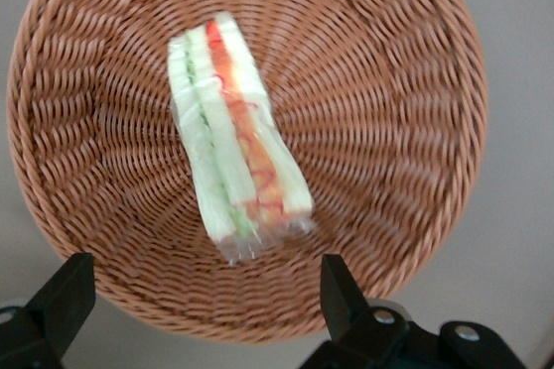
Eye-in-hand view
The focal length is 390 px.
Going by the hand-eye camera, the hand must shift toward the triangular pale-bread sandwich up.
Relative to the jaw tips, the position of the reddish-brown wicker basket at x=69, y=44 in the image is higher.
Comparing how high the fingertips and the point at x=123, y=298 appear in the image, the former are higher.
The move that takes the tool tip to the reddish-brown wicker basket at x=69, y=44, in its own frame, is 97 mm to the left, 97 mm up and 101 mm forward.
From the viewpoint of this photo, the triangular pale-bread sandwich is 179 mm away.
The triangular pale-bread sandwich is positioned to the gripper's right.
